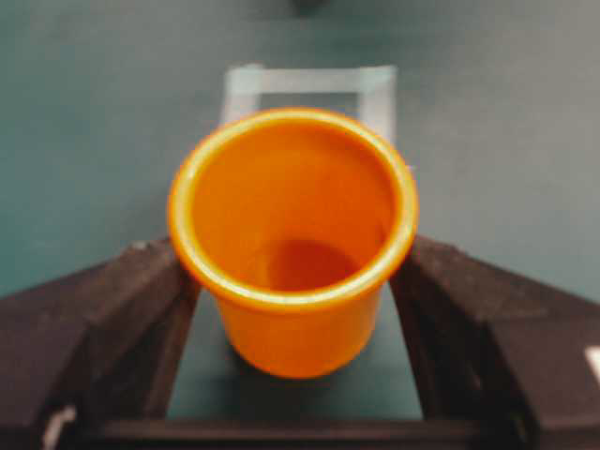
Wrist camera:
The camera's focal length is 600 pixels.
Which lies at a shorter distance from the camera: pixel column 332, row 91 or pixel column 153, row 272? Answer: Pixel column 153, row 272.
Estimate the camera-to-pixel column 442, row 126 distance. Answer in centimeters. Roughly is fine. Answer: About 21cm.
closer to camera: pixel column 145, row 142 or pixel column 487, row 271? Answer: Pixel column 487, row 271.
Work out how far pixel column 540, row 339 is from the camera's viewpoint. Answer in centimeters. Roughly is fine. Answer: About 9cm.
